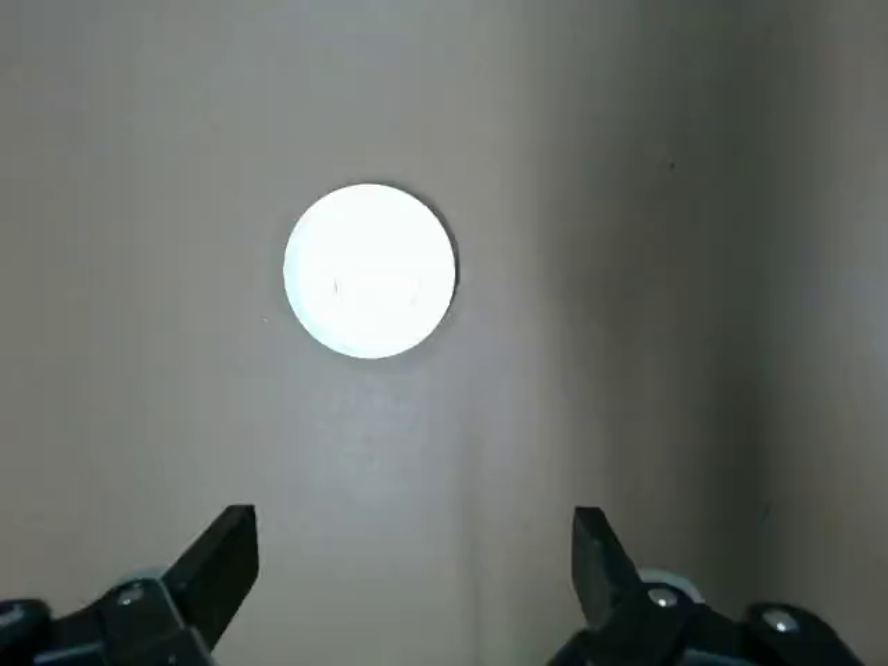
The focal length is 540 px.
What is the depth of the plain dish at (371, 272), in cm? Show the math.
Real size: about 18.8 cm
Edges: (370, 183), (370, 358)
Apparent size = 358 - 183 = 175 px
Depth = focal length * real size / apparent size = 540 * 18.8 / 175 = 58.0 cm
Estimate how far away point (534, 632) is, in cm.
63.1
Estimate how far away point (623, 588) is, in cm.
10.5
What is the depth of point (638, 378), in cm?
59.4
